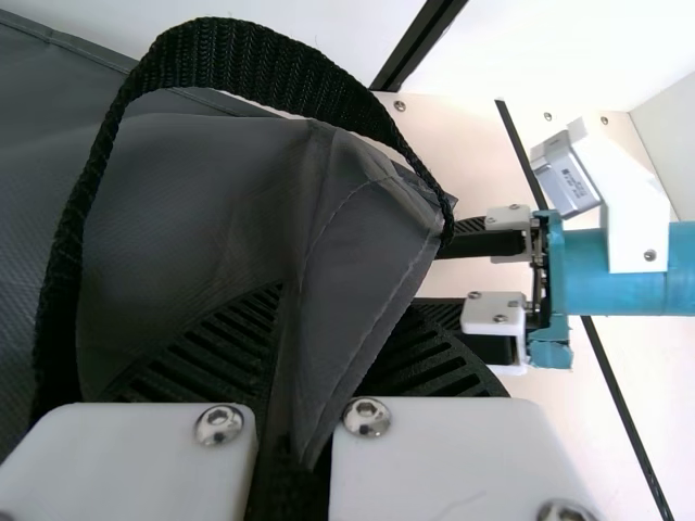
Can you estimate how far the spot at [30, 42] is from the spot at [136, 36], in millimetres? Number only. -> 70
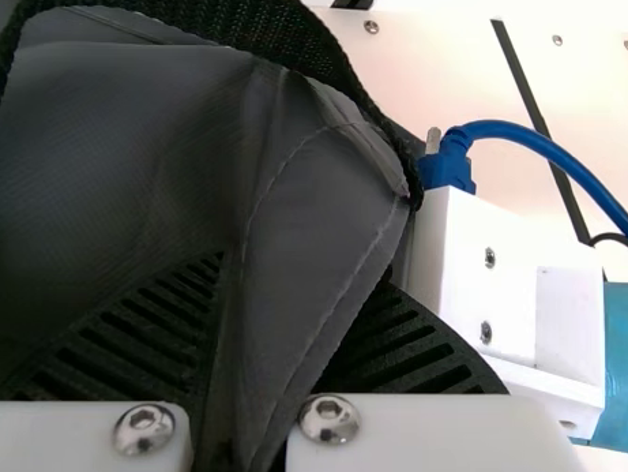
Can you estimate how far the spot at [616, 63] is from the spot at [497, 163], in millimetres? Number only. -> 278
